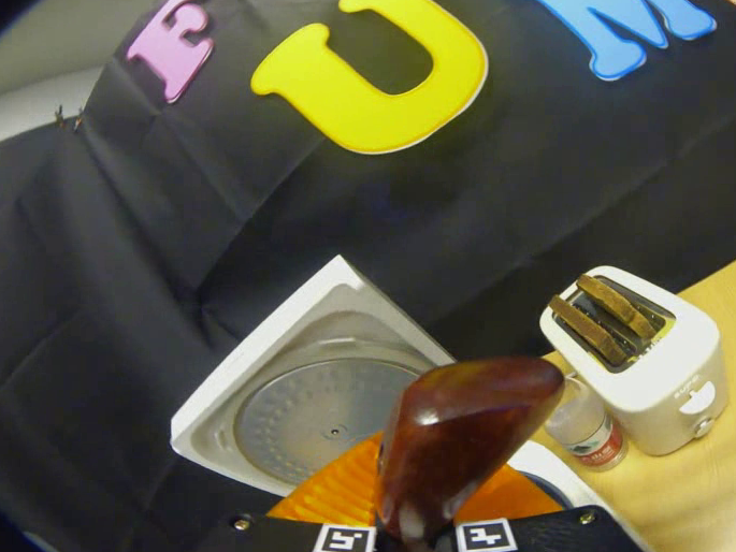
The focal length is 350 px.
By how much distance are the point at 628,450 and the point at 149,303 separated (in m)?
0.873

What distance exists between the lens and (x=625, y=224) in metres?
0.419

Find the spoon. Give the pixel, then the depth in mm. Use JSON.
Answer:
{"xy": [456, 429], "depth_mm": 52}

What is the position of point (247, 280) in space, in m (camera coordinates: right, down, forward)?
(-0.233, 0.009, 0.641)

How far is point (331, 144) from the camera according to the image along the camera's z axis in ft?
1.608

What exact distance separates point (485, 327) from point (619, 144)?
1.344 ft

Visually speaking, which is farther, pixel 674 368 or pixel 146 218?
pixel 146 218

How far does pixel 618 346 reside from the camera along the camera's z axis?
243 millimetres

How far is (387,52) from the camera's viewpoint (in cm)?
39.8

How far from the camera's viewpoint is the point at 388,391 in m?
0.231

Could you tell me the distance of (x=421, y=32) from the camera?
14.57 inches

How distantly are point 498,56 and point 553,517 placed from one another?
542 mm

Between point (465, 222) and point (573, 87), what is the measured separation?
0.958ft

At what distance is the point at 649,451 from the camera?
23.4 cm

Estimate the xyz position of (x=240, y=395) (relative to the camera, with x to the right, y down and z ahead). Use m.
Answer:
(-0.085, 0.086, 0.202)

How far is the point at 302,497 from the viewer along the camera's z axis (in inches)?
3.38

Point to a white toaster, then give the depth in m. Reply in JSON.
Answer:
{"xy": [644, 353], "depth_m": 0.221}

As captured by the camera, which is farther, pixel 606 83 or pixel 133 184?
pixel 133 184

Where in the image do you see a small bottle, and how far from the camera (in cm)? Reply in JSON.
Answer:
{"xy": [585, 423], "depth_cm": 24.2}

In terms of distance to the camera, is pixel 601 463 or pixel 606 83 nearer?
pixel 601 463
